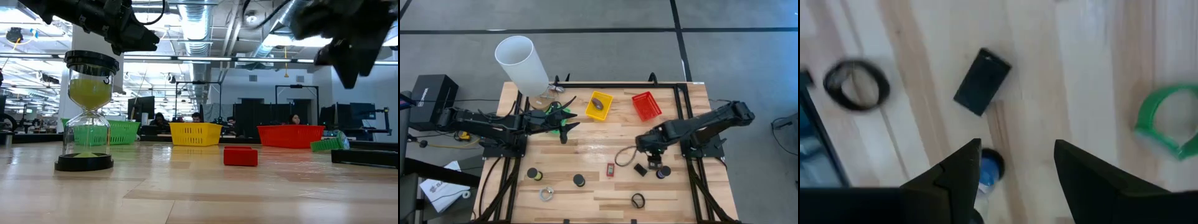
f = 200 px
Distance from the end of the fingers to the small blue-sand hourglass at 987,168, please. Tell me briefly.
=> It measures 124mm.
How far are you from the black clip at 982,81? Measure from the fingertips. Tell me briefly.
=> Distance is 106mm.
